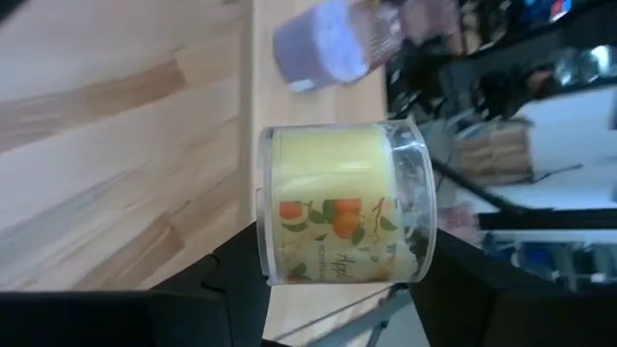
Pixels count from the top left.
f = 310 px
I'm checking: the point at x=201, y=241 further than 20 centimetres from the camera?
yes
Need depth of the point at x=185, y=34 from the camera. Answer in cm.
approximately 32.2 centimetres
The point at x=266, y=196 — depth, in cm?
approximately 7.4 centimetres
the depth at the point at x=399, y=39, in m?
approximately 0.257 metres
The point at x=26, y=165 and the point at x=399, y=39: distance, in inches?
approximately 11.4 inches
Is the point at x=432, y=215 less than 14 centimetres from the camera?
yes
